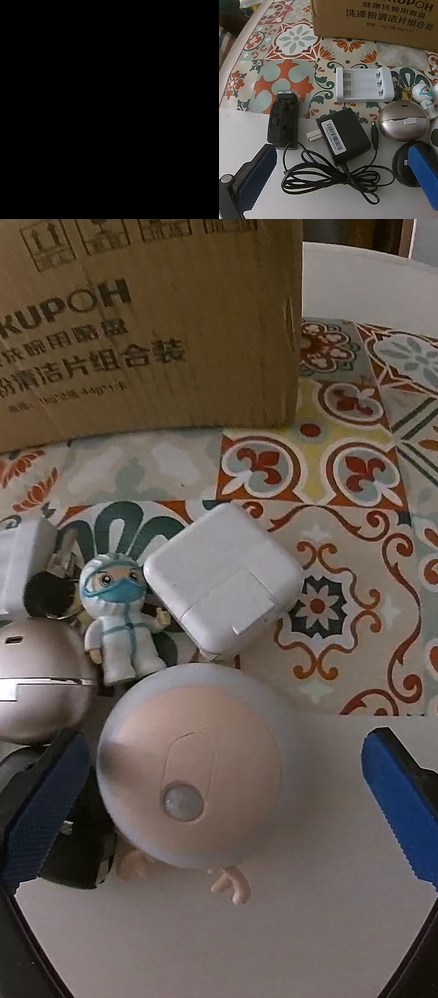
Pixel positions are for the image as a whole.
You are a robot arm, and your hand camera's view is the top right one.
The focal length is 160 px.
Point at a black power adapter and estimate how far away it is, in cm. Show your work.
Pixel: (343, 135)
Endpoints: (331, 113), (354, 158)
Apparent size = sqrt((354 - 331)^2 + (158 - 113)^2) = 51 px
Physical size ≈ 5.3 cm
Depth = focal length * physical size / apparent size = 160 * 5.3 / 51 = 16.6 cm
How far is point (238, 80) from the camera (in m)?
0.219
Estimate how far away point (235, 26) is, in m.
0.316
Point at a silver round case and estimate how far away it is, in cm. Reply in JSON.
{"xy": [404, 124], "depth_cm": 16.4}
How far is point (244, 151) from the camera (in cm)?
17.3
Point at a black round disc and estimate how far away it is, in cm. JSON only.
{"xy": [404, 167], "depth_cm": 14.8}
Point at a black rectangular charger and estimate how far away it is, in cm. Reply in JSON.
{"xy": [283, 120], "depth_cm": 15.7}
